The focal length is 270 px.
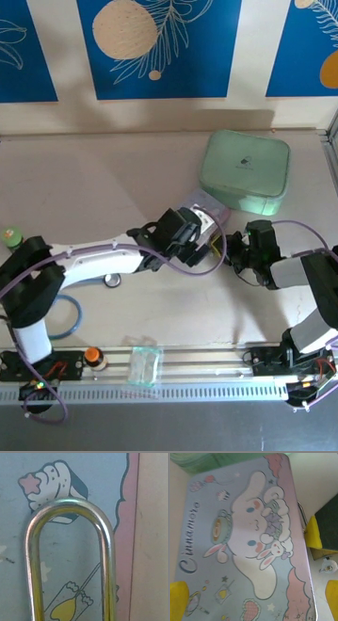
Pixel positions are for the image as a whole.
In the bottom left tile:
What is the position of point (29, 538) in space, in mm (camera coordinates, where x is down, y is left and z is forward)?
(1, 14, 75)

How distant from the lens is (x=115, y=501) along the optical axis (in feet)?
0.28

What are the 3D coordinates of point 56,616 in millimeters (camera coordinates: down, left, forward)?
(26, 9, 88)

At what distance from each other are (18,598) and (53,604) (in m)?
0.01

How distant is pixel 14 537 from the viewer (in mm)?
75

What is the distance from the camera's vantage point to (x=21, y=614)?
0.08 metres

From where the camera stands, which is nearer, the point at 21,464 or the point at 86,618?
the point at 21,464

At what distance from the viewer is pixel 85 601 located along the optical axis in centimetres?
9.1

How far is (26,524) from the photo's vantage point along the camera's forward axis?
0.07 metres

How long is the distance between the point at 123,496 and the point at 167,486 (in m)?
0.01

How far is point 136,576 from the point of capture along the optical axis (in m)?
0.09

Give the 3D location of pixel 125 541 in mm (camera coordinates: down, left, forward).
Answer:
(2, -14, 90)

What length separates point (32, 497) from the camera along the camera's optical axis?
0.241ft

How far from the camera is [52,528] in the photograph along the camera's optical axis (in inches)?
3.14

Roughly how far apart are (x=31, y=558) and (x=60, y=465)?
2.6cm

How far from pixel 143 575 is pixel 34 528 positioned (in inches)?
1.60

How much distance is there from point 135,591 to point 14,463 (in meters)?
0.06

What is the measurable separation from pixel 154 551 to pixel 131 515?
0.01 metres

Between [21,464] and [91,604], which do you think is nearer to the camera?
[21,464]

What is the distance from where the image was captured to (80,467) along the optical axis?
0.249ft
